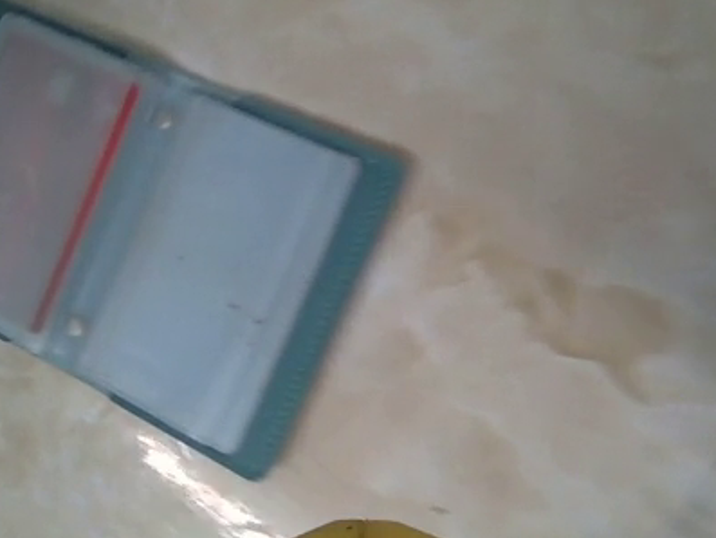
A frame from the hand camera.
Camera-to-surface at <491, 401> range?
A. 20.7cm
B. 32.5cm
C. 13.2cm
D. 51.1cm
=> A.
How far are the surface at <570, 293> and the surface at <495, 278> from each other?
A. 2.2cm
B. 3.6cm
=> A.
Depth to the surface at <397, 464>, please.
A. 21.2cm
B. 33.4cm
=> A.
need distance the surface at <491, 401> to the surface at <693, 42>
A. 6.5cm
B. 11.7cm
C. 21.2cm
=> B.
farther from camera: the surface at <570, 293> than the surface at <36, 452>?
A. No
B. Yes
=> A.
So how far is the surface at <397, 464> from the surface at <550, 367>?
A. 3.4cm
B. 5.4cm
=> B.
